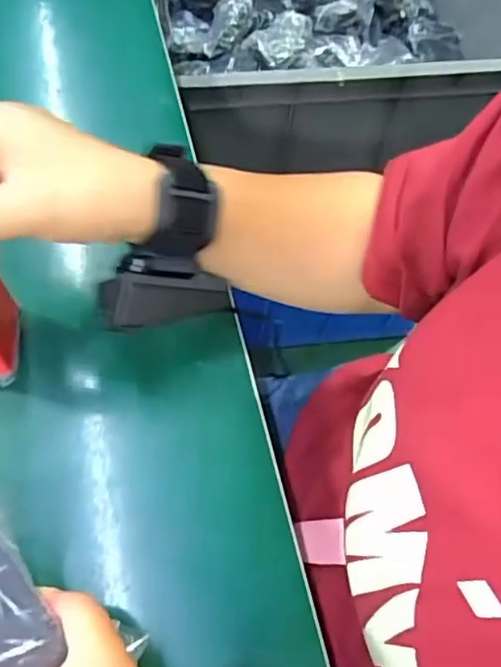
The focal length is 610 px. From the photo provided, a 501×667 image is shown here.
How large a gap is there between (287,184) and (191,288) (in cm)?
8.5

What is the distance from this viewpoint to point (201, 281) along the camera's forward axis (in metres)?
0.333

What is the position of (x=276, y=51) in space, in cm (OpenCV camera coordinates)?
(3.7, -41.3, 89.9)

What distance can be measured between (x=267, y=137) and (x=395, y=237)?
0.437 m

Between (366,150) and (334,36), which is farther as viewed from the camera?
(334,36)

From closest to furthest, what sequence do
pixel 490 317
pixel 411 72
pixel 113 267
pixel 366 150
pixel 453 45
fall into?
1. pixel 490 317
2. pixel 113 267
3. pixel 411 72
4. pixel 366 150
5. pixel 453 45

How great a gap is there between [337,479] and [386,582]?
14.7cm

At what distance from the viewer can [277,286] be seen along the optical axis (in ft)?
1.226

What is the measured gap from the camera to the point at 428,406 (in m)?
0.282

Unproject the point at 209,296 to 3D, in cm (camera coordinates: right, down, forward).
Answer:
(-2.3, -2.0, 33.6)

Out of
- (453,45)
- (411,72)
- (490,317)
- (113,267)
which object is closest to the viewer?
(490,317)

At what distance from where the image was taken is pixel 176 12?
0.921m

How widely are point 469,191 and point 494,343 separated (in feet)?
0.258

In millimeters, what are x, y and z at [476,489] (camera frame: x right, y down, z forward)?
(93, 65, 252)

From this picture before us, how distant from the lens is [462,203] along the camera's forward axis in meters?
0.291

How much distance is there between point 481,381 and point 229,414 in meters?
0.171

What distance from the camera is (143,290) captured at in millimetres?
308

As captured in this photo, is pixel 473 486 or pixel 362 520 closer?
pixel 473 486

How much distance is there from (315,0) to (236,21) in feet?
0.406

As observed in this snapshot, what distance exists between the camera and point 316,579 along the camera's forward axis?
0.398 m

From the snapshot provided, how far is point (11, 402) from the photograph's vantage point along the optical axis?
365 millimetres

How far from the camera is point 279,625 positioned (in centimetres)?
34.3

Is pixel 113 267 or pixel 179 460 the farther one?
pixel 179 460
